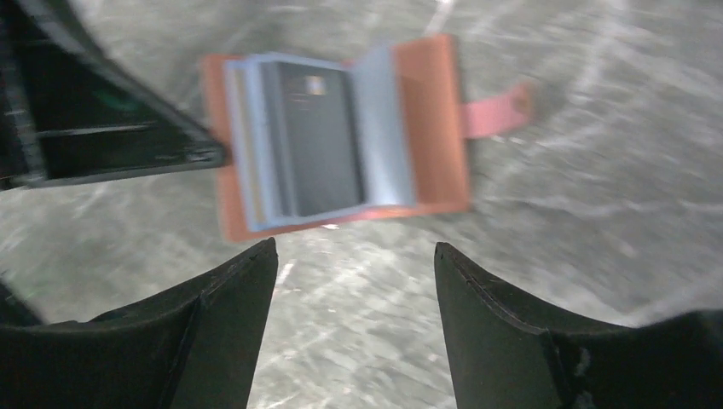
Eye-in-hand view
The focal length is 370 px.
### am i right that the spot at pixel (307,279) is further from camera than the spot at pixel (598,177)
Yes

### What's the camera's distance to the spot at pixel (465,177)? Roughly is fine. Tell me briefly.
Roughly 219 mm.

### Looking at this photo, what's the depth of the spot at pixel (561,31)? Roughly is fine. Tell me briefly.
Estimated at 203 mm.

### How far away does the spot at pixel (560,28) sit from the point where this was shot? Roughly is fine. Tell me briefly.
Maybe 203 mm.

### what is distance between the spot at pixel (307,279) and the spot at pixel (561,31)
Roughly is fine. Tell me briefly.
It comes to 220 mm.

